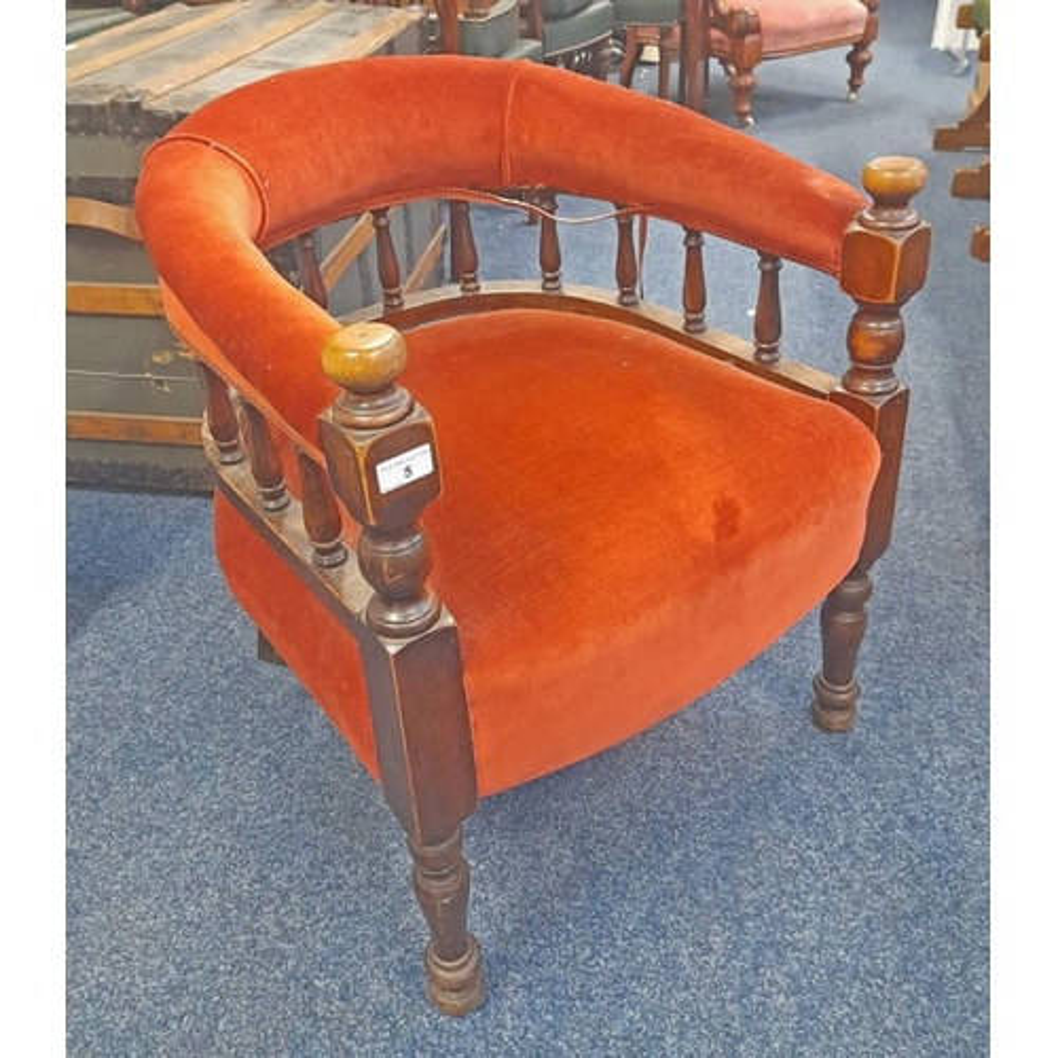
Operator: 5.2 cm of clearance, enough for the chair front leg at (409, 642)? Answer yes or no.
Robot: no
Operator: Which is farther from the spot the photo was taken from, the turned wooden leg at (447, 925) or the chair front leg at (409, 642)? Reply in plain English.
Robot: Comparing how far the turned wooden leg at (447, 925) and the chair front leg at (409, 642) are from the camera, the farther is the turned wooden leg.
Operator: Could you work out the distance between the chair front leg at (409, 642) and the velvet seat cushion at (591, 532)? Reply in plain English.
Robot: distance from the chair front leg at (409, 642) to the velvet seat cushion at (591, 532) is roughly 23 cm
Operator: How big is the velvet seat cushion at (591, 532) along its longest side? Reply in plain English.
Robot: The true length of the velvet seat cushion at (591, 532), not its pixel size, is 56 cm.
